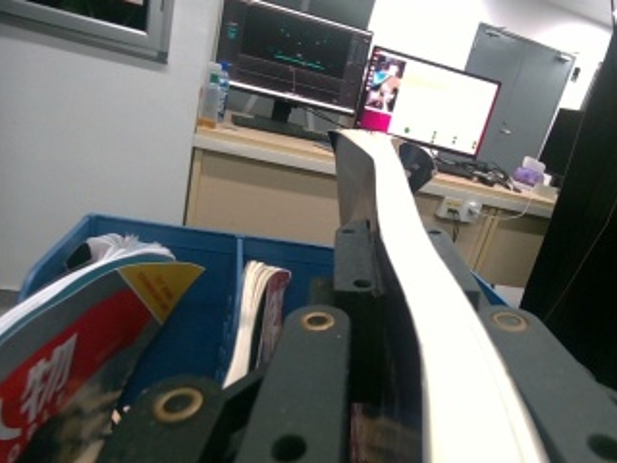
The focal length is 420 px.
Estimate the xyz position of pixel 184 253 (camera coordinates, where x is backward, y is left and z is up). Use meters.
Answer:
(-0.259, 0.074, -0.013)

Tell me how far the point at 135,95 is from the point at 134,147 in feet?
0.513

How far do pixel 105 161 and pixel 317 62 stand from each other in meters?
0.902

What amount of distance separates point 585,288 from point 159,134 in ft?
5.074

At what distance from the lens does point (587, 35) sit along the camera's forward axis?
4.652 m

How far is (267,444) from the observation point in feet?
0.163

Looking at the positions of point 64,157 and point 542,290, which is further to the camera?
point 542,290

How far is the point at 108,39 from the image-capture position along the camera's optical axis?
122.8 centimetres

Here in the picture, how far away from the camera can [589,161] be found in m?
1.327

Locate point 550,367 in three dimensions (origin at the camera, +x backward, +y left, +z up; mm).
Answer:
(-58, -35, -20)

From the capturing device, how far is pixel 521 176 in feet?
6.896

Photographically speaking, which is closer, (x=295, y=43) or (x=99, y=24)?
(x=99, y=24)

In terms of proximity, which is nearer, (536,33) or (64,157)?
(64,157)

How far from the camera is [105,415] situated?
25.6cm

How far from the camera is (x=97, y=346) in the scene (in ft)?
0.679

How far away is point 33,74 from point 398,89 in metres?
1.296

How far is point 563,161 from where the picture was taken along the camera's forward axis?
202.2cm
